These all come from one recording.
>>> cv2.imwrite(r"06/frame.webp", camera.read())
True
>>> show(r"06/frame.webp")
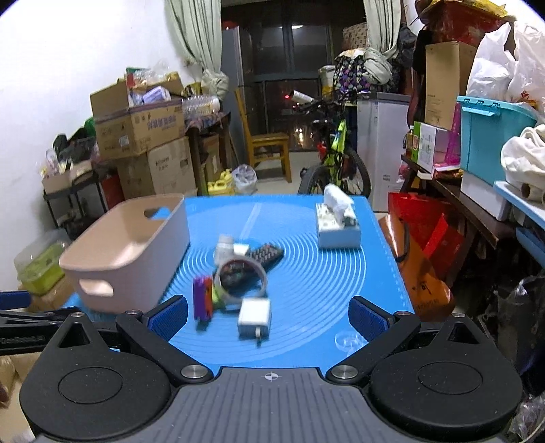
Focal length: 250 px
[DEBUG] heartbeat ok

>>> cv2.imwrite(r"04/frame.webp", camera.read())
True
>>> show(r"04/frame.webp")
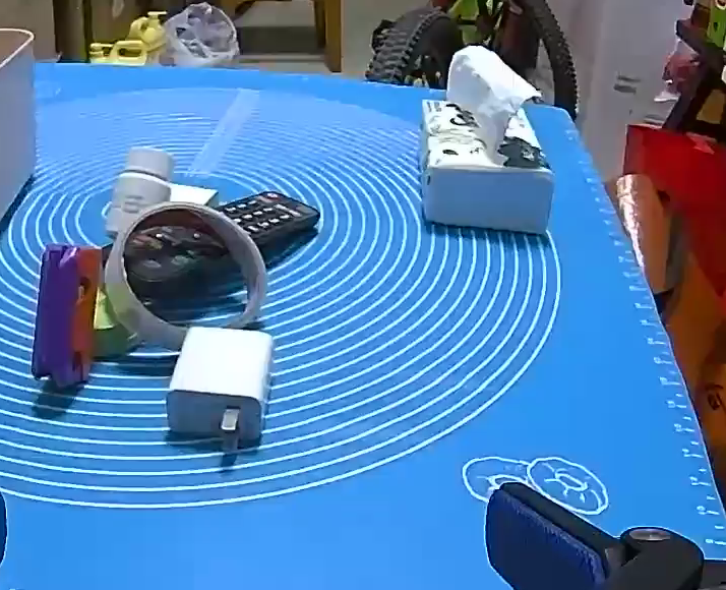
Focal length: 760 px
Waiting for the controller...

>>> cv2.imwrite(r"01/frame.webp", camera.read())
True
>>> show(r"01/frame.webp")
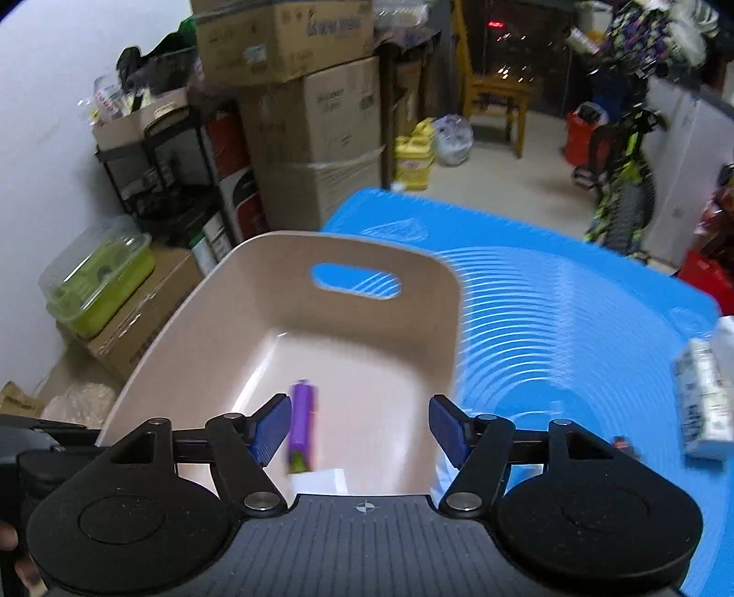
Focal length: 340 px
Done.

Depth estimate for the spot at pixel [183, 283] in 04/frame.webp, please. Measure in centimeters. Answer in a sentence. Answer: The range from the camera to the spot at pixel [183, 283] in 04/frame.webp is 41.0 cm.
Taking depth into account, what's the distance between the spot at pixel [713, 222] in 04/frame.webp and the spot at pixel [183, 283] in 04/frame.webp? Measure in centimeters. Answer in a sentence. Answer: A straight line from the spot at pixel [713, 222] in 04/frame.webp to the spot at pixel [183, 283] in 04/frame.webp would be 97.0 cm long.
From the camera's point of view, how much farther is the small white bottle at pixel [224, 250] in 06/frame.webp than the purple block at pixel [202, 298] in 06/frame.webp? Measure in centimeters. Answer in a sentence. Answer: Subtracting the depth of the purple block at pixel [202, 298] in 06/frame.webp from that of the small white bottle at pixel [224, 250] in 06/frame.webp gives 11.5 cm.
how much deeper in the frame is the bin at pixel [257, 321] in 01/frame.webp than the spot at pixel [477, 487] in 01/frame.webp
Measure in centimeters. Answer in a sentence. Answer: The distance from the camera to the bin at pixel [257, 321] in 01/frame.webp minus the distance to the spot at pixel [477, 487] in 01/frame.webp comes out to 27.6 cm.
